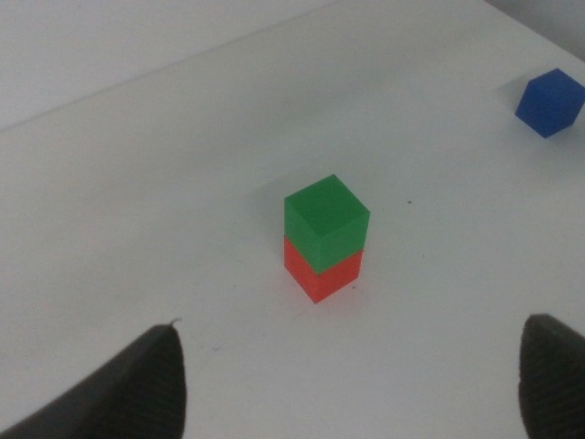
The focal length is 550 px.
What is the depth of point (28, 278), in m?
0.508
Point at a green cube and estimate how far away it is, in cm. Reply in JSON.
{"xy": [326, 214], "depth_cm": 43.6}
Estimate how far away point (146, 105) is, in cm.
67.7
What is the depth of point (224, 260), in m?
0.534
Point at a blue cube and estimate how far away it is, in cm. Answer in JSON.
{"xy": [556, 95], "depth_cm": 61.5}
